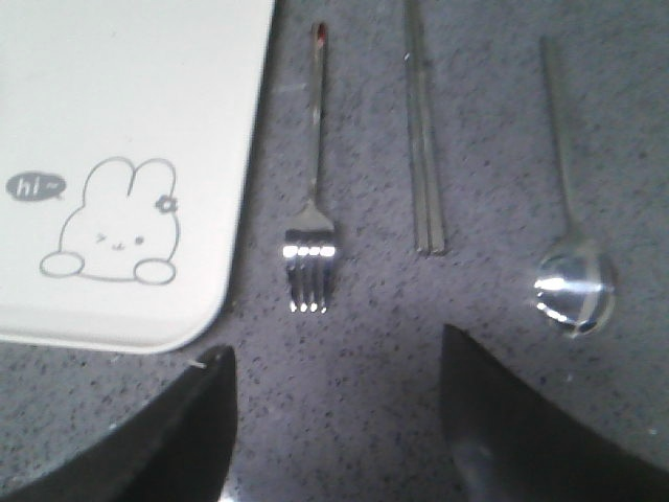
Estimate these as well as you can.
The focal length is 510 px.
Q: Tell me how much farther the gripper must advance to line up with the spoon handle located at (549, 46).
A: 22.9 cm
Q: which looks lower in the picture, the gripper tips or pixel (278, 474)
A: pixel (278, 474)
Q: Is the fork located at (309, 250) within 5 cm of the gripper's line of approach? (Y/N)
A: Y
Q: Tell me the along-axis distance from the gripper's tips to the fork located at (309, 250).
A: 14.1 cm
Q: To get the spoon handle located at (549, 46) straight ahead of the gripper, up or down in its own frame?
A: up
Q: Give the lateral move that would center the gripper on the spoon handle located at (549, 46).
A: right 12.4 cm
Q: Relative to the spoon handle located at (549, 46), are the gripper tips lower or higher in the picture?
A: lower
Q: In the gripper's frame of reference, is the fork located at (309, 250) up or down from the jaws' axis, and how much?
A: down 2.5 cm
